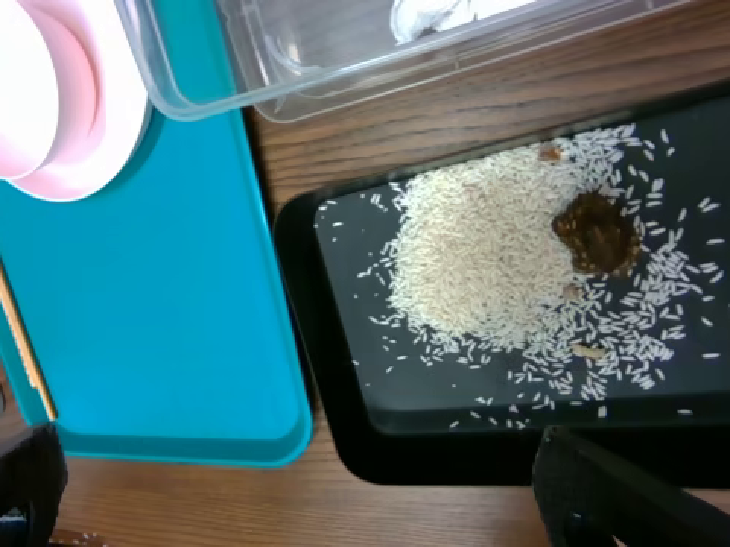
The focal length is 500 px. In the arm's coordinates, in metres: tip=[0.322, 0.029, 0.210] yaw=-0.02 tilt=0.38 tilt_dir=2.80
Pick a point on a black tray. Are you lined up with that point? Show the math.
Black tray: pixel (724, 120)
Going straight down, the gripper lands at: (431, 227)
Offset right in the picture: about 0.126 m
Offset up in the picture: about 0.061 m
Picture right, in the arm's axes = (cos(yaw), sin(yaw)) = (cos(-0.02), sin(-0.02)) = (1.000, -0.020)
Picture up, in the arm's axes = (-sin(yaw), cos(yaw)) = (0.020, 1.000)
Move = offset right * picture right + offset up * picture up = 0.126 * (1.000, -0.020) + 0.061 * (0.020, 1.000) = (0.127, 0.058) m
Target = tip + move = (0.322, 0.029) + (0.127, 0.058) = (0.449, 0.087) m
Length of the move = sqrt(0.127^2 + 0.058^2) = 0.140 m
Lined up (within 0.02 m)? 0.140 >= 0.02, so no
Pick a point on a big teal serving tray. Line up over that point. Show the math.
Big teal serving tray: pixel (140, 265)
Going straight down, the gripper lands at: (431, 227)
Offset right in the picture: about -0.214 m
Offset up in the picture: about -0.047 m
Picture right, in the arm's axes = (cos(yaw), sin(yaw)) = (cos(-0.02), sin(-0.02)) = (1.000, -0.020)
Picture up, in the arm's axes = (-sin(yaw), cos(yaw)) = (0.020, 1.000)
Move = offset right * picture right + offset up * picture up = -0.214 * (1.000, -0.020) + (-0.047) * (0.020, 1.000) = (-0.215, -0.043) m
Target = tip + move = (0.322, 0.029) + (-0.215, -0.043) = (0.107, -0.014) m
Length of the move = sqrt((-0.215)^2 + (-0.043)^2) = 0.219 m
Already lined up (within 0.02 m)? 0.219 >= 0.02, so no
